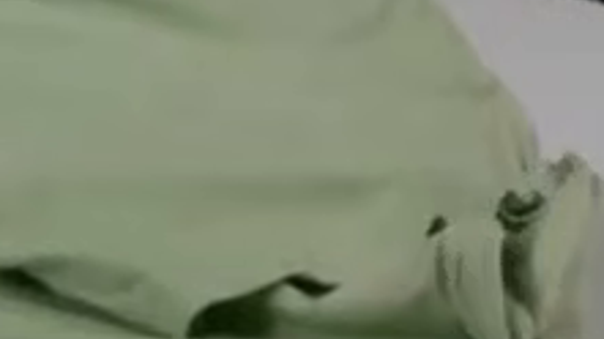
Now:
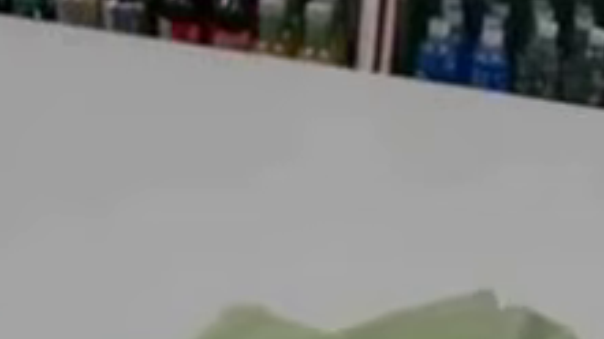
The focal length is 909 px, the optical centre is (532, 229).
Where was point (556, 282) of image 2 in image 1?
[529, 100]
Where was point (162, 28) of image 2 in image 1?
out of view
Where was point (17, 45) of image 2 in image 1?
out of view
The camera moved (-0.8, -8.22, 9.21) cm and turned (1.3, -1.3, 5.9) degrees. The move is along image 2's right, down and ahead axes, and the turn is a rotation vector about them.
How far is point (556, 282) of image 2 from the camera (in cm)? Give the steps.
Match in image 1: (529, 100)
Lens distortion: small
Corrected for the turn = (529, 100) rotated by (-1.3, 1.3, -5.9) degrees = (537, 121)
Shift in y = 121 − 282 = -161 px
Pixels from centre = 121 − 229 = -108 px
Depth = (focal length × move down − pixels from centre × move ahead) / shift = (909 × (-8.22) − (-108) × 9.21) / (-161) = (-7471.98 − (-994.68)) / (-161) = -6477.3 / (-161) = 40.2 cm
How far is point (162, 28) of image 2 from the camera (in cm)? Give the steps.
Match in image 1: out of view, so can't triangulate
Depth ≈ 134.4 cm
